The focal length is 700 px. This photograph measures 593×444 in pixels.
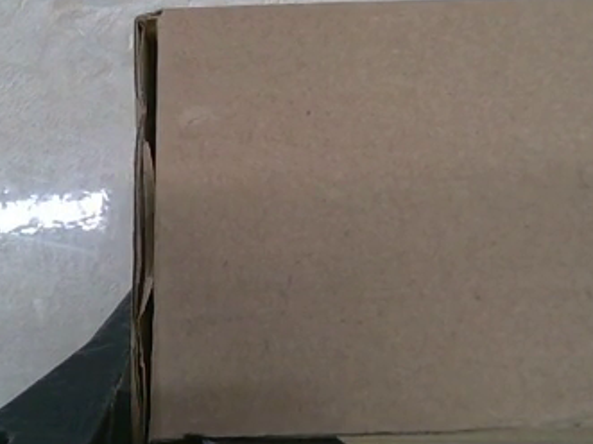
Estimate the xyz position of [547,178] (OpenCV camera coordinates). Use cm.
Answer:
(3.0, -0.5, 8.8)

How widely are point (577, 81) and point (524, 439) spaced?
45 mm

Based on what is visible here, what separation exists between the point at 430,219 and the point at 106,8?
142 millimetres

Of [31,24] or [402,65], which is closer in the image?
[402,65]

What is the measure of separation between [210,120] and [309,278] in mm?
24

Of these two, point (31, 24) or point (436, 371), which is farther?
point (31, 24)

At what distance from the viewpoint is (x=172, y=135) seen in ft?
0.286

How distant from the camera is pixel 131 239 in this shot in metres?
0.189

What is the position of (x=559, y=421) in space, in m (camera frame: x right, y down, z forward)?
(0.028, 0.021, 0.078)

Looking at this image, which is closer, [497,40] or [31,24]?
[497,40]

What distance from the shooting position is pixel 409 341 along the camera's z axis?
0.261 ft

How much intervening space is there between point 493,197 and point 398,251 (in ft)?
0.045

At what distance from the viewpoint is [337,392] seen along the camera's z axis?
0.077m

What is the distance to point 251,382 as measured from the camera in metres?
0.077

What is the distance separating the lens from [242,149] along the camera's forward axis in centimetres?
8.7

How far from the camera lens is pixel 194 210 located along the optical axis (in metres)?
0.083

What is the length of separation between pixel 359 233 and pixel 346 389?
18mm

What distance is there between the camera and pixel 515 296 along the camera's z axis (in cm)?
8.2

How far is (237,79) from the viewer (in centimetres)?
9.1

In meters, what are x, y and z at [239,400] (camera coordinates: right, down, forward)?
(-0.006, 0.019, 0.076)

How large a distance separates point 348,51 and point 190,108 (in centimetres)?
2.2
